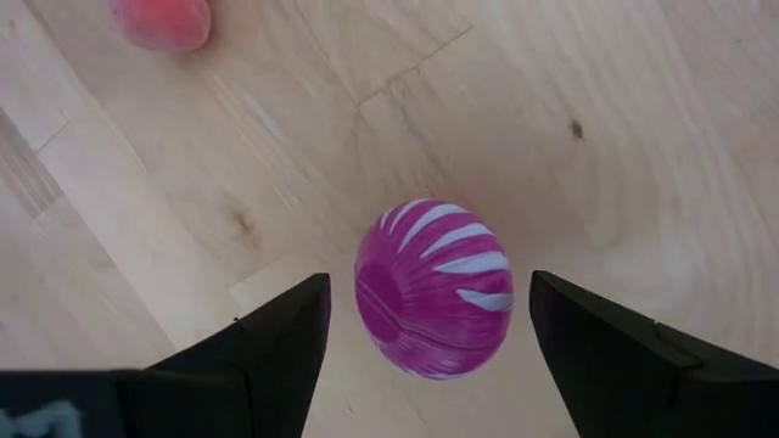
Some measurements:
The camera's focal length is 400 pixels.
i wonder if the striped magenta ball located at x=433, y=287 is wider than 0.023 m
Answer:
Yep
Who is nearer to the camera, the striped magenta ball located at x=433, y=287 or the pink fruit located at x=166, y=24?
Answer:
The striped magenta ball is nearer the lens.
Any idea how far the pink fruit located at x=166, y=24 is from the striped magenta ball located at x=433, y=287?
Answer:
About 12 cm.
